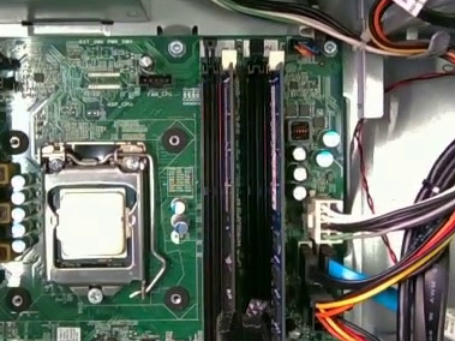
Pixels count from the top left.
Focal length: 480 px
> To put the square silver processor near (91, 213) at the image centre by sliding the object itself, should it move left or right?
right
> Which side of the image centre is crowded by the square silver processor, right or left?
left
